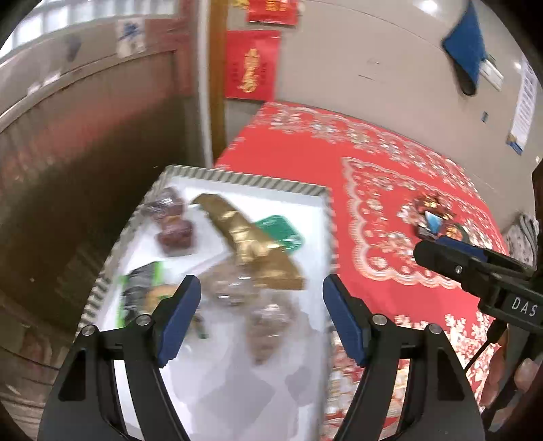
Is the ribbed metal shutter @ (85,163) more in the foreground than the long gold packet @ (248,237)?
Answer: Nope.
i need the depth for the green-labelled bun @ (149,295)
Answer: 146 mm.
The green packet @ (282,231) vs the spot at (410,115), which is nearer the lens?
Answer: The green packet @ (282,231).
